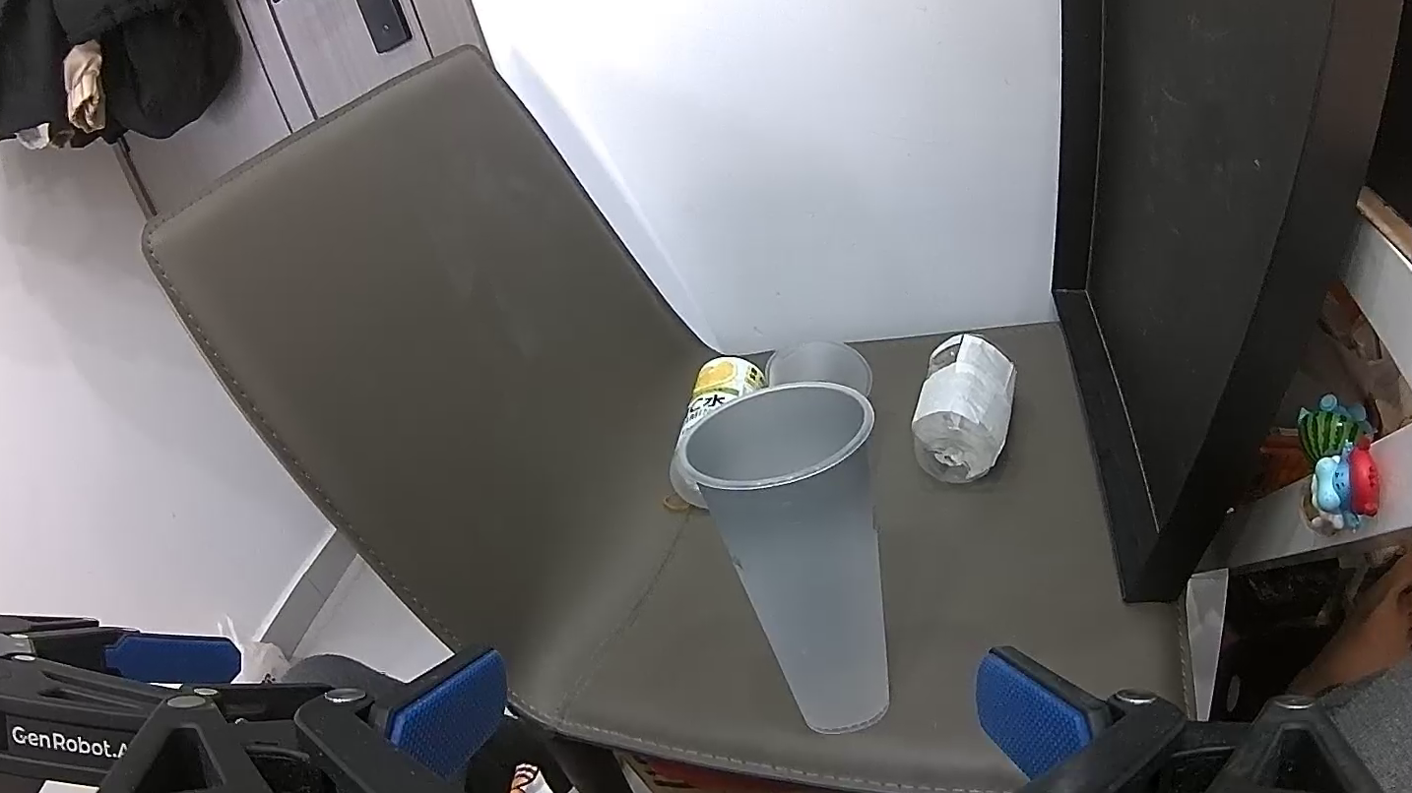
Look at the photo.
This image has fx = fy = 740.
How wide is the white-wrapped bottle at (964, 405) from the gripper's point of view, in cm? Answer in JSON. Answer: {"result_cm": 6.9}
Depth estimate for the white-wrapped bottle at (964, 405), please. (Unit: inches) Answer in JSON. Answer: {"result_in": 18.8}
